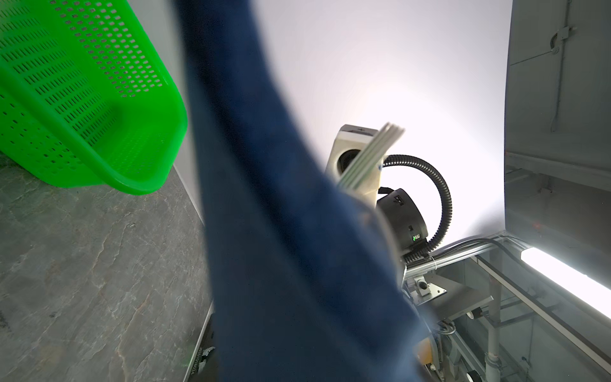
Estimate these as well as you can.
Prompt: Is the gap between the camera and the green basket at (83, 99) smaller than 200 millimetres?
Response: no

Prompt: Which is farther from the spot the photo was taken from, the point at (368, 180) or the point at (445, 48)?
Response: the point at (445, 48)

Prompt: From the camera's viewpoint, is the point at (456, 84) closer in than the point at (332, 13)?
Response: no

Prompt: Now find how far the point at (456, 84) is from the green basket at (83, 99). Roughly is fine. Don't use digits.
Response: eight hundred twelve millimetres

Prompt: Work out how far the point at (133, 246) is from the camera's viewpoint. Roughly is fine. Don't use digits.
Response: three hundred thirty millimetres

